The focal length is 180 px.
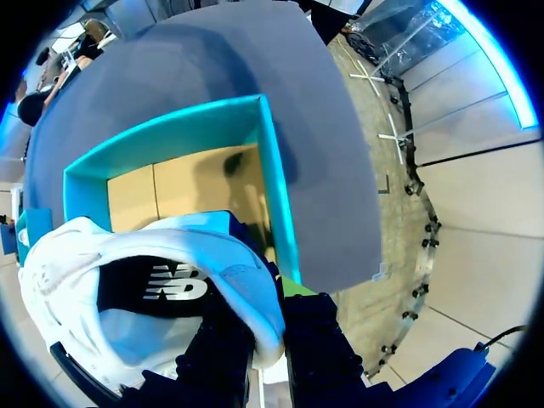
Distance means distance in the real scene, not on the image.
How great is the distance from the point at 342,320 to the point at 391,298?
1.742ft

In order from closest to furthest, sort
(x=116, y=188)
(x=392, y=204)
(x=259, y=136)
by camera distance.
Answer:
(x=259, y=136) < (x=116, y=188) < (x=392, y=204)

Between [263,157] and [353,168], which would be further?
[353,168]

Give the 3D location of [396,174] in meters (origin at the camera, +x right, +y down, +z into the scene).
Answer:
(1.035, -0.275, 1.193)

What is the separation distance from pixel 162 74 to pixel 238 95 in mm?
230

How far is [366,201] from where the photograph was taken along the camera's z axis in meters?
0.343

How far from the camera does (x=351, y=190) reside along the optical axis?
339mm

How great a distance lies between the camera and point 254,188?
1.036 ft

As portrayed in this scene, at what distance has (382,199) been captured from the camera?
3.876 ft

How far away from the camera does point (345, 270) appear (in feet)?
1.115

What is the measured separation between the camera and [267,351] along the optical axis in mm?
66

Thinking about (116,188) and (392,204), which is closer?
(116,188)

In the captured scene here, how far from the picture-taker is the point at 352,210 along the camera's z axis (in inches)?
13.37

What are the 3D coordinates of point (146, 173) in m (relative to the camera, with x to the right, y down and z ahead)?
(-0.248, -0.069, 0.294)

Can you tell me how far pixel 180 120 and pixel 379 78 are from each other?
1.933 m

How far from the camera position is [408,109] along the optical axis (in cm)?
115.4

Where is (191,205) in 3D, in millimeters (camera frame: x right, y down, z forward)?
(-142, -5, 304)

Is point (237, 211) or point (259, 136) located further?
point (237, 211)

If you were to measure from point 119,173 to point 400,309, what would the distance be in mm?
2207

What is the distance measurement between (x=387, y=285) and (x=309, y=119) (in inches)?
60.24

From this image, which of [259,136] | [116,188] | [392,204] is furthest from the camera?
[392,204]

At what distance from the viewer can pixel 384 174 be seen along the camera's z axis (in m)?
1.181

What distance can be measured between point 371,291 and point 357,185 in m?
1.294
